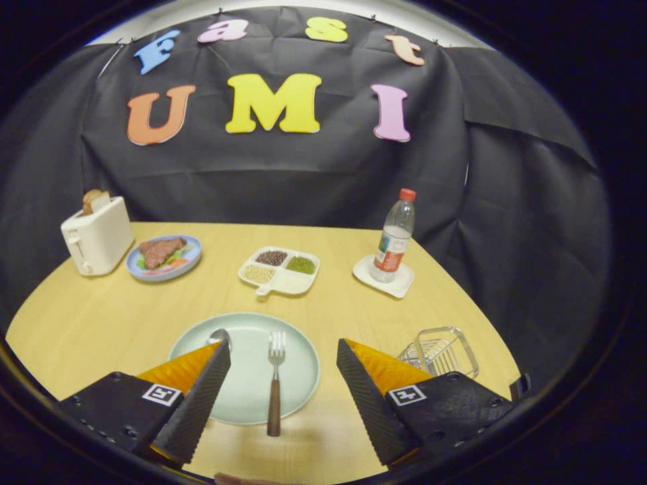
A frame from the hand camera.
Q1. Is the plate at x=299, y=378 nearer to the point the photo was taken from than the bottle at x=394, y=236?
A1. Yes.

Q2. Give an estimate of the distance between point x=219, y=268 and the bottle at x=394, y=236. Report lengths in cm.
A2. roughly 39.3cm

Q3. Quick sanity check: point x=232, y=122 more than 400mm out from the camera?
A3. Yes.

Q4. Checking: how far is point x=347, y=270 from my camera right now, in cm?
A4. Its depth is about 51.9cm.

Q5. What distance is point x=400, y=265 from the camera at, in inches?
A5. It's roughly 21.6in from the lens.

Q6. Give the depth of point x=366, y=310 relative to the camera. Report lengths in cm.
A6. Point x=366, y=310 sits about 39.0cm away.

